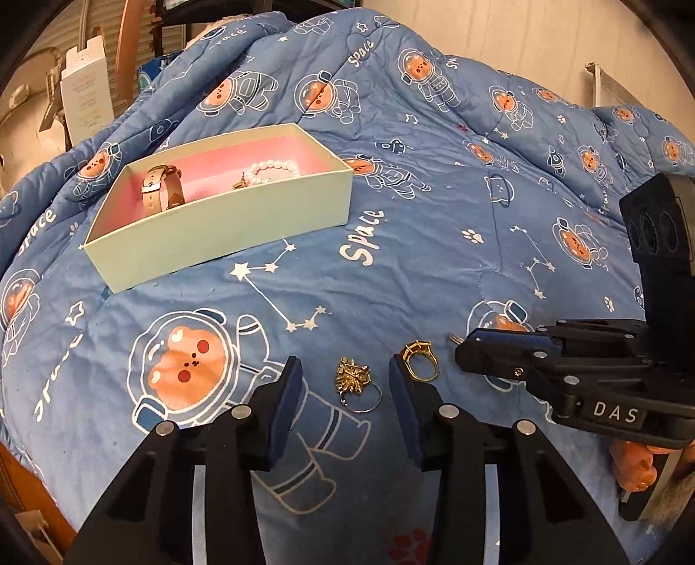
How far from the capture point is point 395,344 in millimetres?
145

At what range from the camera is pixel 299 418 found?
0.111m

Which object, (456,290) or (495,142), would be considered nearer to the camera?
(456,290)

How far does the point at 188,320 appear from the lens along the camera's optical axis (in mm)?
136

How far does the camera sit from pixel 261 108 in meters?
0.288

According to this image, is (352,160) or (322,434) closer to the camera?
(322,434)

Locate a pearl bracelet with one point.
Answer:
(273, 170)

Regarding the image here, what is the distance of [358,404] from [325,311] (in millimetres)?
57

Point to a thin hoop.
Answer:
[354,383]

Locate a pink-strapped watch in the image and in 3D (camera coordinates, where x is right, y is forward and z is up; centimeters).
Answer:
(159, 186), at (-13.7, 14.8, 7.8)

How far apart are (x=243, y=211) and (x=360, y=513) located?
0.586 ft

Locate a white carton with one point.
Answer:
(87, 87)

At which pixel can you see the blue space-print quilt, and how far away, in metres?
(434, 226), 0.223 metres

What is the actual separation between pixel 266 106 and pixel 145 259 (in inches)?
10.93

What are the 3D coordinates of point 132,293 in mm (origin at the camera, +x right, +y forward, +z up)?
(-150, 141, 0)

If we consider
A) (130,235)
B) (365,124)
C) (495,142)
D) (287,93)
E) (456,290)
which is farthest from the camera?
(495,142)

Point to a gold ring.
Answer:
[419,358]

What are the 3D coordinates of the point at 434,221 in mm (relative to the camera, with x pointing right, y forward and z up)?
(80, 229, 66)

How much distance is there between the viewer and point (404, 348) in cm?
14.2

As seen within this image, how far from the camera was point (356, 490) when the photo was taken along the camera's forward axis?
0.090m

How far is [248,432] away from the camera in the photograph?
0.069 metres

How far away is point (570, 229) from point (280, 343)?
0.379 metres

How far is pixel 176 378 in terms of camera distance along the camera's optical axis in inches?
4.38
